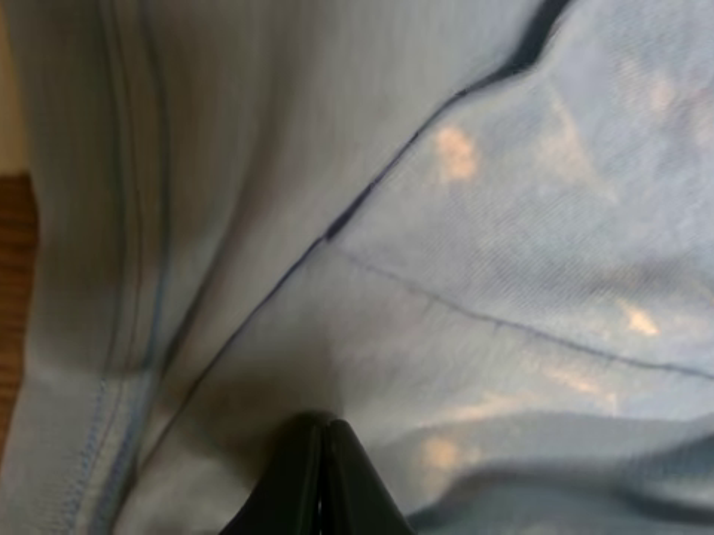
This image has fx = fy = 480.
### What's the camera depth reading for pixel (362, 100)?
Roughly 8.4 centimeters.

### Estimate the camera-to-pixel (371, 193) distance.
Roughly 9.1 centimeters.

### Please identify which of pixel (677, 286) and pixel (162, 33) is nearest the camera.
Pixel (162, 33).

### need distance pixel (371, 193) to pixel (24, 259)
Roughly 6.4 centimeters.

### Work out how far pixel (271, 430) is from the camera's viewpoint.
Roughly 10.2 centimeters.

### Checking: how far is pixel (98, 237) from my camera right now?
Roughly 8.3 centimeters.

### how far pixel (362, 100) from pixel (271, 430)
Roughly 6.9 centimeters.

